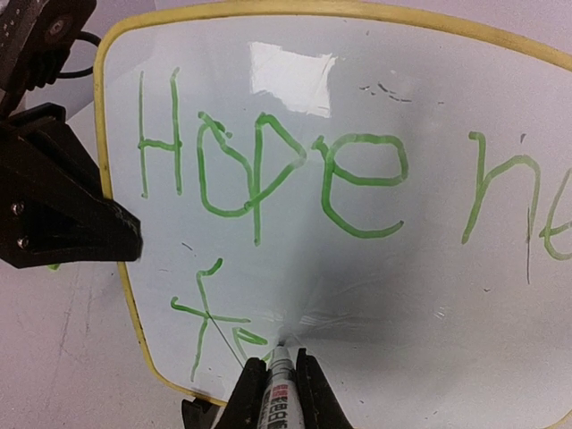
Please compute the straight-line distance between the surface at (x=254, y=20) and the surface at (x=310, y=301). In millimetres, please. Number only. 114
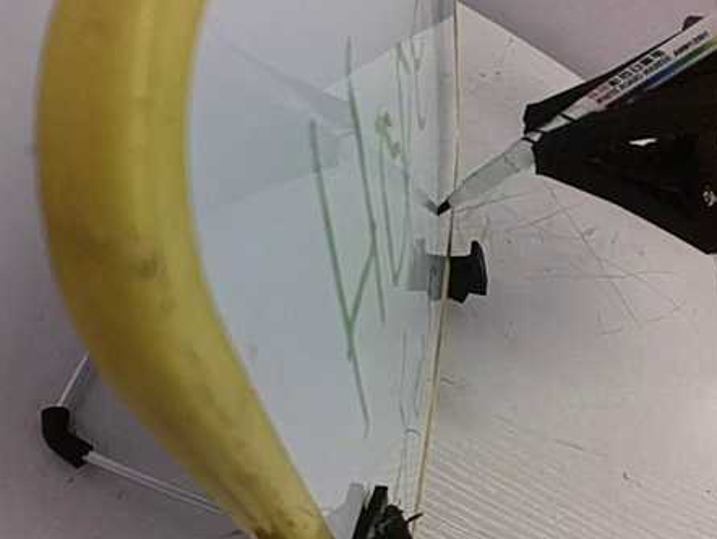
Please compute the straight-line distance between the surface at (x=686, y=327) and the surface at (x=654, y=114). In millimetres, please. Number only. 295
